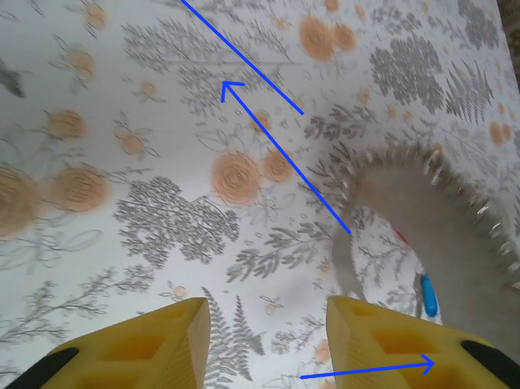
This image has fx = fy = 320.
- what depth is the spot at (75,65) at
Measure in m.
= 0.197
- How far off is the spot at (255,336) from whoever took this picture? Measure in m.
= 0.235
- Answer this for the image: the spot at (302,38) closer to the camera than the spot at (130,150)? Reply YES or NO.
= NO
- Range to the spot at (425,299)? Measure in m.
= 0.342
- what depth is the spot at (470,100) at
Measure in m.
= 0.465
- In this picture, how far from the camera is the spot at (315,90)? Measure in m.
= 0.302
